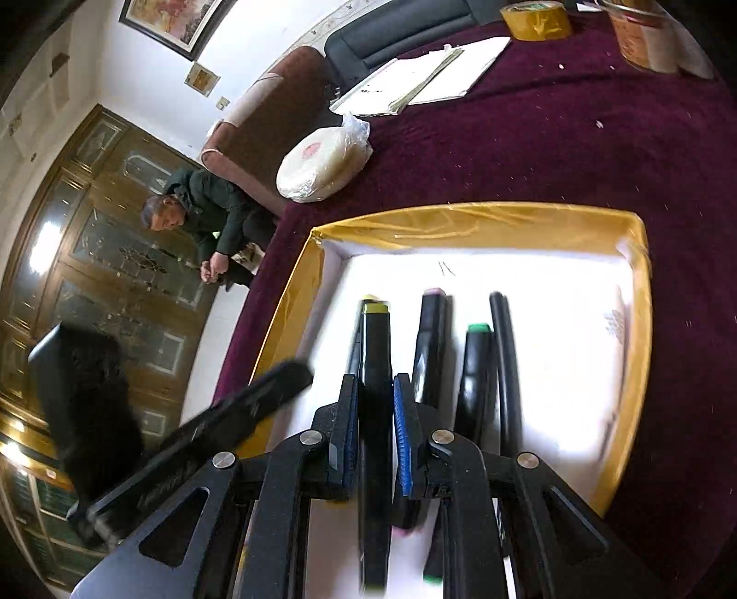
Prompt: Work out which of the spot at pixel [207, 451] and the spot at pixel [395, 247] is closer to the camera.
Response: the spot at pixel [207, 451]

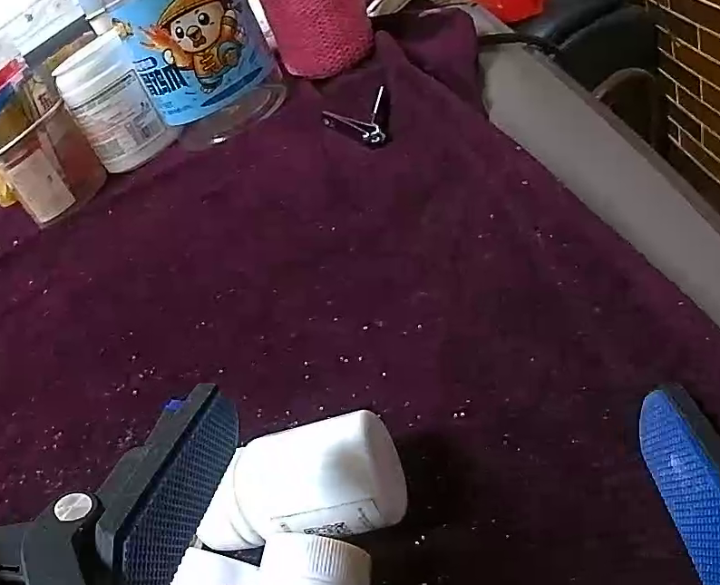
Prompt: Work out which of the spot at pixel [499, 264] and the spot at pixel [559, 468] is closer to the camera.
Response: the spot at pixel [559, 468]

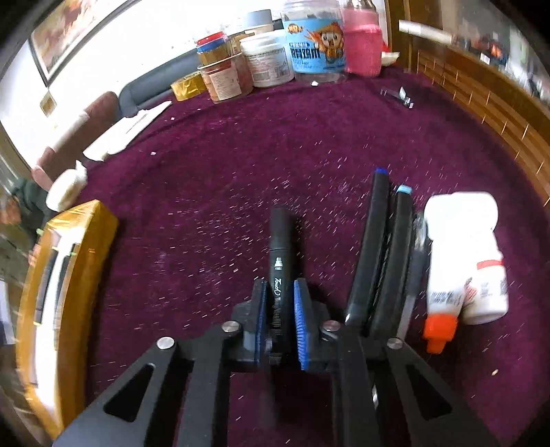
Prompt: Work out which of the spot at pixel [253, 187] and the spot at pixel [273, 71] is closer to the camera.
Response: the spot at pixel [253, 187]

